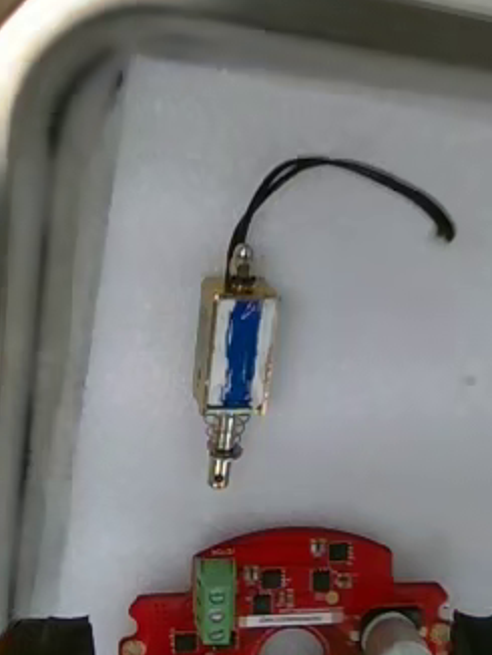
Operator: What distance separates the point at (115, 629) from the camera?
Robot: Roughly 0.220 metres from the viewpoint.
Operator: Can you tell how far the point at (314, 226) is from the camera?
Robot: The point at (314, 226) sits about 0.189 metres away.
Operator: Now determine: the point at (193, 471) or the point at (163, 95), which is farther from the camera?
Robot: The point at (193, 471) is farther.
Operator: How much distance separates the camera from the point at (109, 55)?
Robot: The point at (109, 55) sits about 0.164 metres away.
